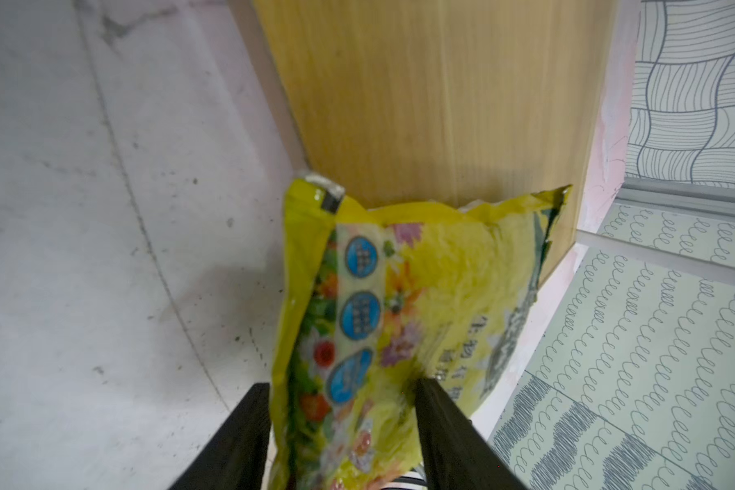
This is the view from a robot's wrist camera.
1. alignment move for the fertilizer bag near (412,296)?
Jog 2.0 centimetres to the right and 3.9 centimetres up.
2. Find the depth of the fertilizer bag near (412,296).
Looks like 7.9 centimetres.
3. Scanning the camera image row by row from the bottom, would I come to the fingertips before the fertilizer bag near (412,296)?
Yes.
